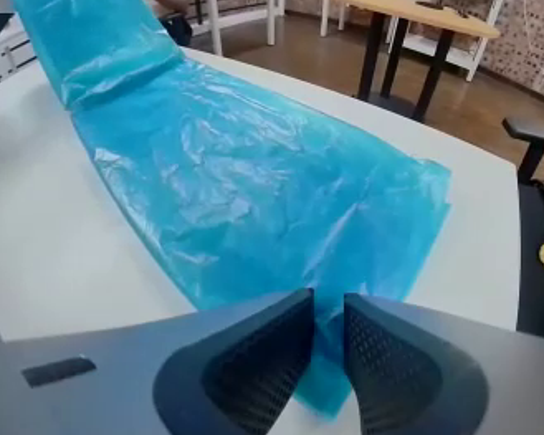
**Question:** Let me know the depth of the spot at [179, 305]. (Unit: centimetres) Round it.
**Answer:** 12

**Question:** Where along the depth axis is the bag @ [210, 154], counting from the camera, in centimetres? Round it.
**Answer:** 16

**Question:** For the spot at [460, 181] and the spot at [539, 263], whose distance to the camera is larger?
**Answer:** spot at [539, 263]

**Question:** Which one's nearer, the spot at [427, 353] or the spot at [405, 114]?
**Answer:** spot at [427, 353]

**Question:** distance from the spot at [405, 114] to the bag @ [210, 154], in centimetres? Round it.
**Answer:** 174

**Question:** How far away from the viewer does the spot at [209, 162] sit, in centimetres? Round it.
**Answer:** 16

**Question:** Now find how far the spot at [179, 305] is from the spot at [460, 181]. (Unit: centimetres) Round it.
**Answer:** 20

